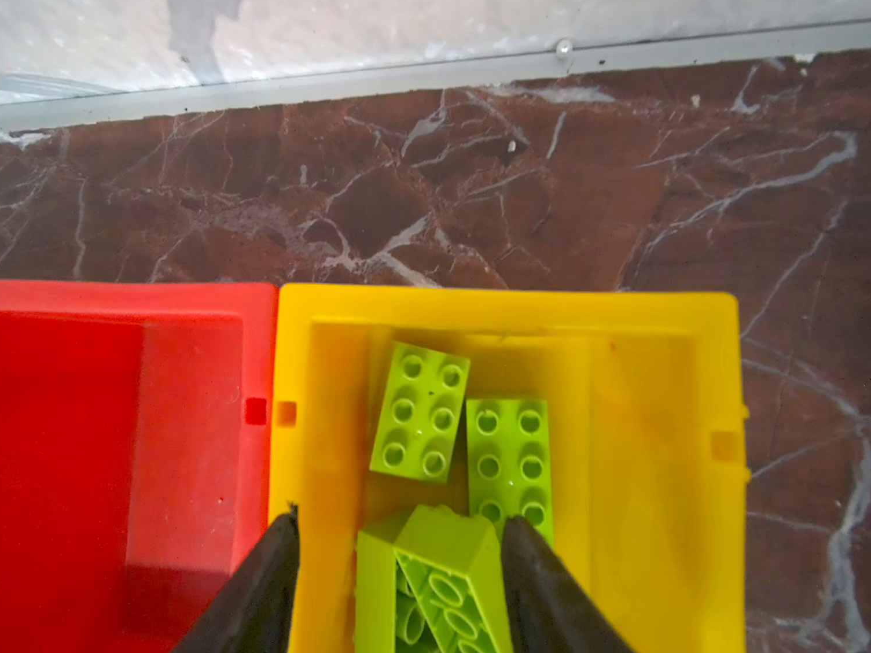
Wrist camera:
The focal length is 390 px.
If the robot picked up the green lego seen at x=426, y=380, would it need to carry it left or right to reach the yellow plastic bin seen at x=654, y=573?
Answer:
Right.
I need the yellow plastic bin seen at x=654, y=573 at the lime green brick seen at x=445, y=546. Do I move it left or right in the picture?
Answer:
Left.
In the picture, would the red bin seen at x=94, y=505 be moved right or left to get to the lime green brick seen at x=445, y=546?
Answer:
Right.
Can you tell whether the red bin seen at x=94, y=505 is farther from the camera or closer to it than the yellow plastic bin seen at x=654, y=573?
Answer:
Farther.
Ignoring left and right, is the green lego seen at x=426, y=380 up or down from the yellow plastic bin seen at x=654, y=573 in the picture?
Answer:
Up.
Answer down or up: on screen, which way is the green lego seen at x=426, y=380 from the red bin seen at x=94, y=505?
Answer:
Up.
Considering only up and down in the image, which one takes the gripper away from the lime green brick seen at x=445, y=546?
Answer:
Up.
